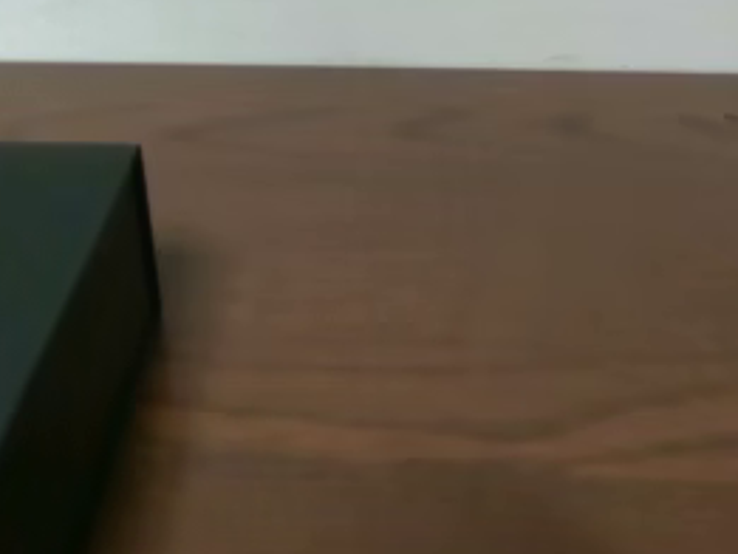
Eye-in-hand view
Prompt: camera to the point at column 583, row 29 distance pls
Measure in centimeters.
Response: 58.7 cm

Prompt: Which one's further back, the point at column 736, row 35 or the point at column 422, row 343?
Response: The point at column 736, row 35

Prompt: I wonder if the point at column 43, row 286 is further away from the camera than the point at column 253, row 55.
Response: No

Prompt: I'm checking: the point at column 490, row 428 further than 80 cm from the camera?
Response: No

Prompt: At what distance from the camera does the point at column 69, row 493 appear, in centimeters?
Response: 27.3 cm

Prompt: Could you work out the distance between the point at column 69, row 493 and the point at column 490, row 428, in centimeters?
Response: 15.0 cm

Prompt: What is the direct line distance between the point at column 253, row 55 and the point at column 43, row 286, in centimeters?
Response: 37.0 cm

